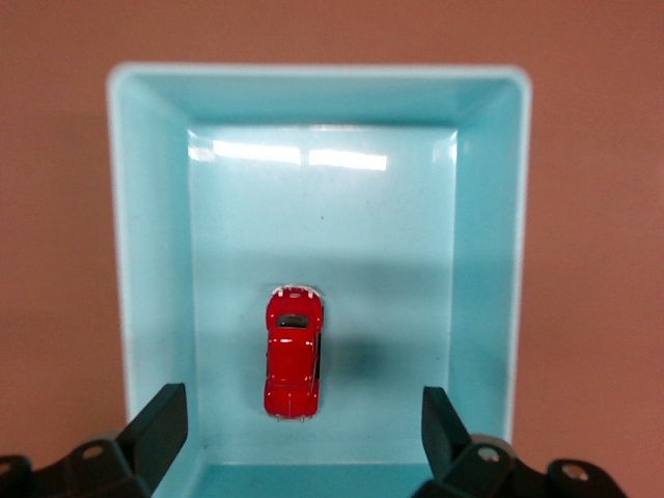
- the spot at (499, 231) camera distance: 257 mm
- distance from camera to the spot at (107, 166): 327 mm
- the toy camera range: 304 mm
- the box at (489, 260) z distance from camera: 273 mm
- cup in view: no
